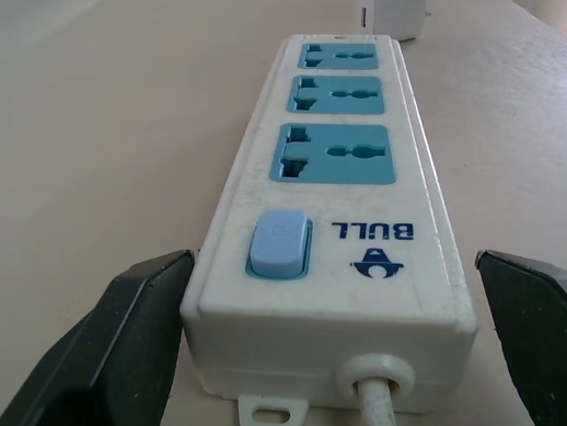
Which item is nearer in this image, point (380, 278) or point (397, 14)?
point (380, 278)

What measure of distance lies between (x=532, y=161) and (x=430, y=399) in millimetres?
138

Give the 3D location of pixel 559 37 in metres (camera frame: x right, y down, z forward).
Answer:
(0.196, -0.125, 0.305)

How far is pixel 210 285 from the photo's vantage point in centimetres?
8.5

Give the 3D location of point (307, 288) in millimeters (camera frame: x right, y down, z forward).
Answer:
(5, 15, 83)

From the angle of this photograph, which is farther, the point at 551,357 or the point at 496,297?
the point at 496,297

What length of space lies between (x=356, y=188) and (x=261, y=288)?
0.040 metres

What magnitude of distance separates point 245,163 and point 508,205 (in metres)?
0.107

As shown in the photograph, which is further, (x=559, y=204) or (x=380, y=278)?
(x=559, y=204)

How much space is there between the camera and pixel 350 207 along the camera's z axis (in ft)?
0.336

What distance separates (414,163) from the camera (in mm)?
117

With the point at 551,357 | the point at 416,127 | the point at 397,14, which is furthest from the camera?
the point at 397,14

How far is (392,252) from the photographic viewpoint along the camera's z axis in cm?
8.9

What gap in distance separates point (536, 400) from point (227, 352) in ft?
0.194

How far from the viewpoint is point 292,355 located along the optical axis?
89mm

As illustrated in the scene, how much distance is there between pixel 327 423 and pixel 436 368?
1.17 inches

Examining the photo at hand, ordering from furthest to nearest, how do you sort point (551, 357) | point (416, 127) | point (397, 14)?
point (397, 14) > point (416, 127) > point (551, 357)

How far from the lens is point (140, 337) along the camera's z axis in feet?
0.234

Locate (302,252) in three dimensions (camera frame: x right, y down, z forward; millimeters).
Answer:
(4, 8, 87)

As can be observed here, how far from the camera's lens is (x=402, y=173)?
113 mm

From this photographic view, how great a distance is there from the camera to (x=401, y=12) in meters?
0.282

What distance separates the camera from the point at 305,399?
9.7cm

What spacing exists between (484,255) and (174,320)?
0.231ft
